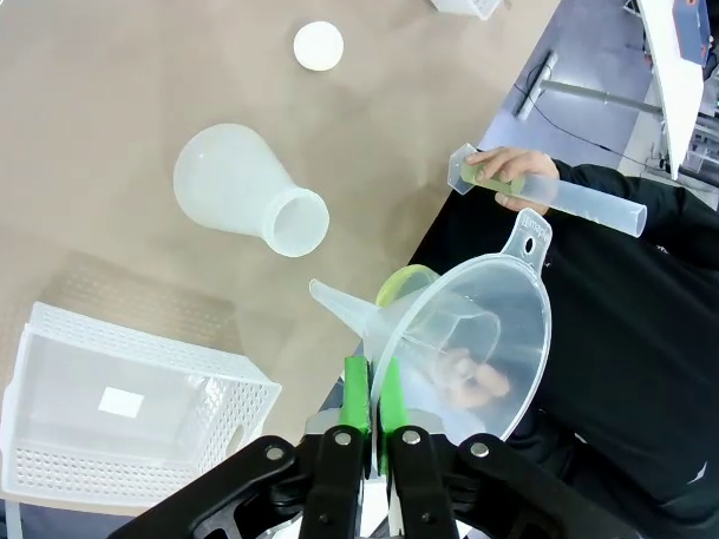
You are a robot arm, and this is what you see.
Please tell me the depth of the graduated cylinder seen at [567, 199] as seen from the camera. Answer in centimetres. 44.3 cm
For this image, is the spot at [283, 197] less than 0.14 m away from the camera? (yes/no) No
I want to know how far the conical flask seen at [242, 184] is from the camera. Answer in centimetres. 30.5 cm
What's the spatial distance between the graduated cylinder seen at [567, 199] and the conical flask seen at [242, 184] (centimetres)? 35.2 cm
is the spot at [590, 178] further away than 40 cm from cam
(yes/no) Yes
